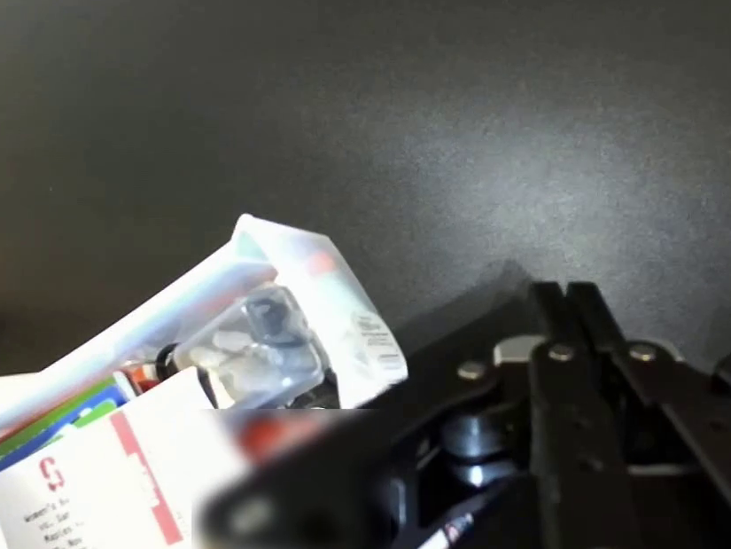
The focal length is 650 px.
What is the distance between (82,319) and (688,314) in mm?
391

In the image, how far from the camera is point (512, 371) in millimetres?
125

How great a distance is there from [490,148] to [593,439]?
0.253 meters

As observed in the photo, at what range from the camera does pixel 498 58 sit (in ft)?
1.071

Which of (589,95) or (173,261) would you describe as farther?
(173,261)

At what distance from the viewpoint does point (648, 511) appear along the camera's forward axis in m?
0.084

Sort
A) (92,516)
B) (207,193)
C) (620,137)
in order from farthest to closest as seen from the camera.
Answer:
(207,193), (620,137), (92,516)

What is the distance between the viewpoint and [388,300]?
0.353 meters

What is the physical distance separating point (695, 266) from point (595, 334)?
0.163m

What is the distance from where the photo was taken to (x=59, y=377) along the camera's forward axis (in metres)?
0.261

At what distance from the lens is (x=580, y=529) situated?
2.82 inches

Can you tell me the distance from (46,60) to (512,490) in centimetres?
51.8

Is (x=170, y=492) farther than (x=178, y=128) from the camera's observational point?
No

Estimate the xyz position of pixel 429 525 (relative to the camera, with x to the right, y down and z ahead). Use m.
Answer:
(0.011, 0.044, 0.115)

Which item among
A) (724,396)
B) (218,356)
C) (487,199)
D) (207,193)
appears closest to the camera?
(724,396)

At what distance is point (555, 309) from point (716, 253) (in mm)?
159

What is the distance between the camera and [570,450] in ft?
0.294

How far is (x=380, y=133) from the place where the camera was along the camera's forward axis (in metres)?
0.360

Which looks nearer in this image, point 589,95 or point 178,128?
point 589,95

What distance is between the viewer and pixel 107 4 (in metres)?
0.477

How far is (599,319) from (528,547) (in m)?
0.076

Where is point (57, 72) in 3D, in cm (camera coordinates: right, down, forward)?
(-21.9, -14.6, 50.1)

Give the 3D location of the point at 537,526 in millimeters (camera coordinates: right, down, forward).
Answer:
(21, 31, 79)
